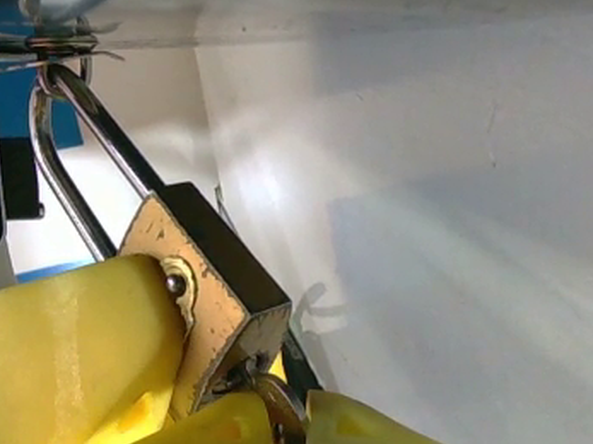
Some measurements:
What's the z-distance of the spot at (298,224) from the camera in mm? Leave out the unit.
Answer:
363
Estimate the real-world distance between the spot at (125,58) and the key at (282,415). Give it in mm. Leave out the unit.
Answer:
638
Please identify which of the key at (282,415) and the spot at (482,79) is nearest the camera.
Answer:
key at (282,415)
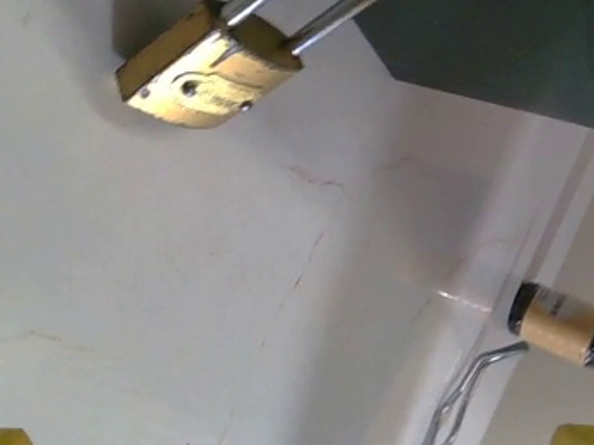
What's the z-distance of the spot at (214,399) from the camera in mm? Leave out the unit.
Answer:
207
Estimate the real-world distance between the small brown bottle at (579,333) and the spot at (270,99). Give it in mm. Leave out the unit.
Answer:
390
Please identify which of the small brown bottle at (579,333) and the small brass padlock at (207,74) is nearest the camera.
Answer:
small brass padlock
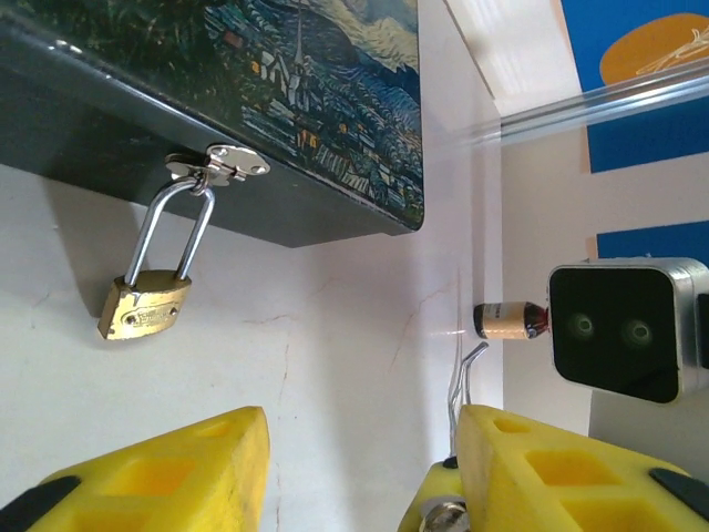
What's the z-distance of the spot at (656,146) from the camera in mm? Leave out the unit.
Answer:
689
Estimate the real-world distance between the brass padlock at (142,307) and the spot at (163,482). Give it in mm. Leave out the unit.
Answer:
106
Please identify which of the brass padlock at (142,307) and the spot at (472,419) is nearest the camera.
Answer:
spot at (472,419)
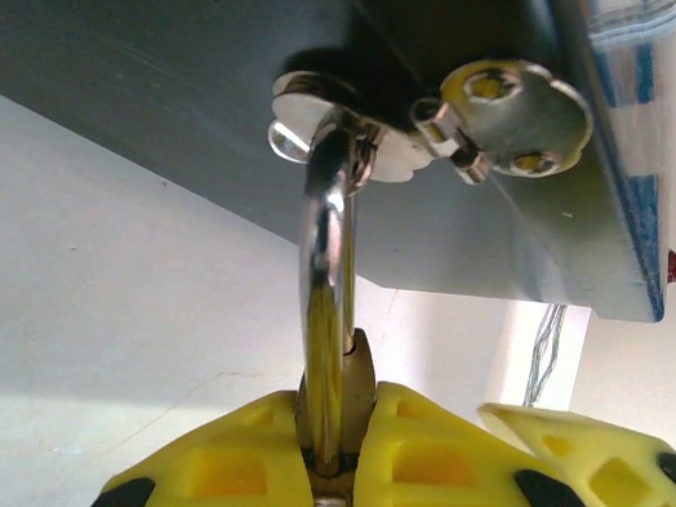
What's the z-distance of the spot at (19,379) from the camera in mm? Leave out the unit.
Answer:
114
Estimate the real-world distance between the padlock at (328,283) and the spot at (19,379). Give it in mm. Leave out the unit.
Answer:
90
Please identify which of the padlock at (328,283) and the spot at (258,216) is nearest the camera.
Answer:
padlock at (328,283)
